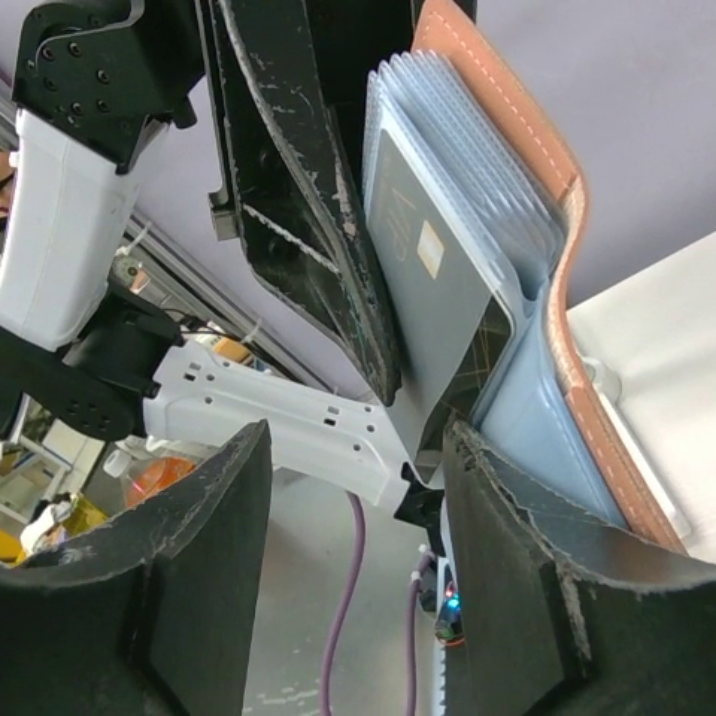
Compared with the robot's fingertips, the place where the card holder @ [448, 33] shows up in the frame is higher.
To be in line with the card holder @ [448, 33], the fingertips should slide 0.02 m to the right.
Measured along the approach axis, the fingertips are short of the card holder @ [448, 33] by 0.06 m.
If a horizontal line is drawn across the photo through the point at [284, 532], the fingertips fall above it.
